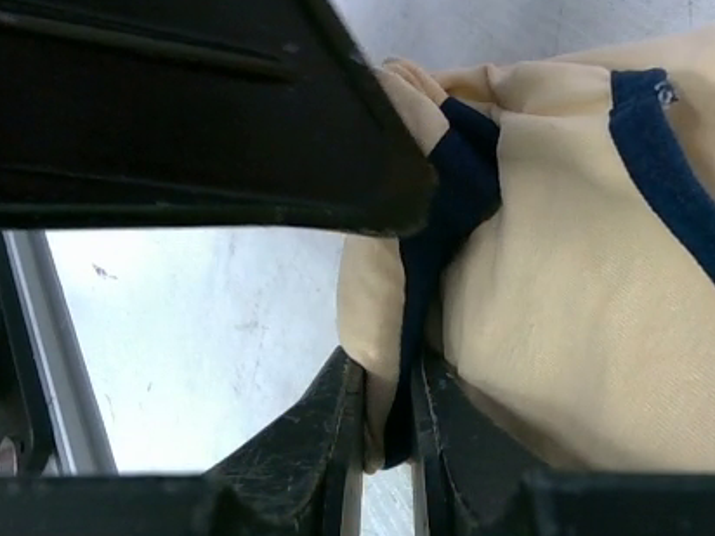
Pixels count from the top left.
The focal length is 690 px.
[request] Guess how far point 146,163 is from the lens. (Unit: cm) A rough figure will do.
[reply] 10cm
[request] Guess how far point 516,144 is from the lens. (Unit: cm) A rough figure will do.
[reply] 13cm
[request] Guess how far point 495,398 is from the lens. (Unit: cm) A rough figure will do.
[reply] 13cm
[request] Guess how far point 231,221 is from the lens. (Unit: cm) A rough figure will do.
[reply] 11cm
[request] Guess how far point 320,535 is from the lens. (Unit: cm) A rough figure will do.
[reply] 6cm
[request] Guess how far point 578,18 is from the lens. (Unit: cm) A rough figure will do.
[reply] 13cm
